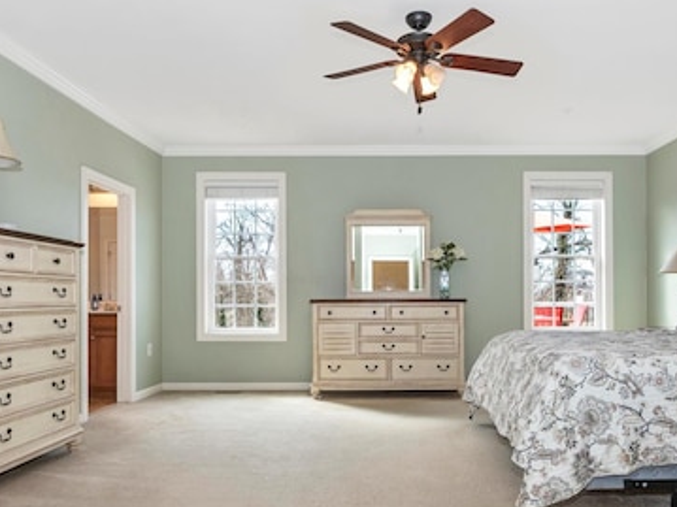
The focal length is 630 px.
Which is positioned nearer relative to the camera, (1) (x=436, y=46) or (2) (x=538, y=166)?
(1) (x=436, y=46)

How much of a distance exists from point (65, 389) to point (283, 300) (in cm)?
300

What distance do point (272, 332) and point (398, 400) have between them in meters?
1.60

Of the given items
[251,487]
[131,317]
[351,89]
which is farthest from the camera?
[131,317]

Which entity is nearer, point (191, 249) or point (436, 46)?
point (436, 46)

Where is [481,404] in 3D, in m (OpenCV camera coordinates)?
(0.95, 0.99, 3.98)

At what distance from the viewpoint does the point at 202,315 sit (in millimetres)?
6583

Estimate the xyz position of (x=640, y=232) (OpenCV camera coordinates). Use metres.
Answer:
(3.14, -0.21, 6.33)

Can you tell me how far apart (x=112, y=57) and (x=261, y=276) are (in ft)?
9.25

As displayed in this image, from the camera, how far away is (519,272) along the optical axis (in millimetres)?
6384

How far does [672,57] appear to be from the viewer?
13.5ft

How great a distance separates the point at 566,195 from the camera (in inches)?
255

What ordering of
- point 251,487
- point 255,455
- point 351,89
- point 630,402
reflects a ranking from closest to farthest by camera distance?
point 630,402 < point 251,487 < point 255,455 < point 351,89

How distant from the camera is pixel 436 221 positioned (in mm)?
6488

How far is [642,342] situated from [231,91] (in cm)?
345

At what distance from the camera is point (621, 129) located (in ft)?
19.0

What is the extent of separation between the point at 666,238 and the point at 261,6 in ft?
14.5

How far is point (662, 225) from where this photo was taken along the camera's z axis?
596cm

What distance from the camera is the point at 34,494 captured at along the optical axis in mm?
3023

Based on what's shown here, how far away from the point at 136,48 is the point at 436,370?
11.9 ft

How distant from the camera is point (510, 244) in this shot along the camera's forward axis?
6.41 metres

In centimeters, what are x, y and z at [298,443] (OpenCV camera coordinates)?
(-25, 122, 396)

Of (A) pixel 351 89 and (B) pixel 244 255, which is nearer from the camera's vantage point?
(A) pixel 351 89
